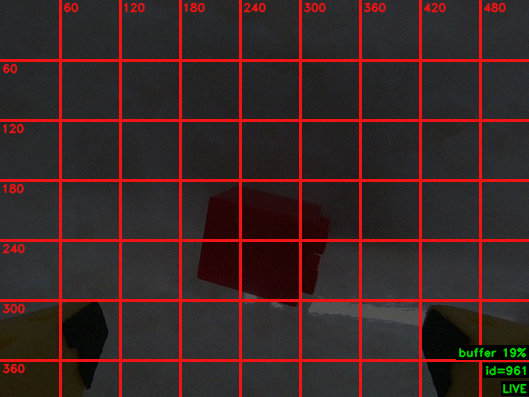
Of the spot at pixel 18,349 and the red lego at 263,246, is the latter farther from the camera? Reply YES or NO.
YES
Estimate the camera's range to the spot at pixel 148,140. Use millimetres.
150 millimeters
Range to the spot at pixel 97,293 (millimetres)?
173 millimeters
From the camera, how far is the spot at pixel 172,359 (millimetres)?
169 millimeters
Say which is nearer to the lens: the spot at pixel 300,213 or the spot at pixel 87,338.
the spot at pixel 87,338
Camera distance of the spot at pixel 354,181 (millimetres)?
132 millimeters
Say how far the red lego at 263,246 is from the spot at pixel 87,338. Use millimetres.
58 millimeters
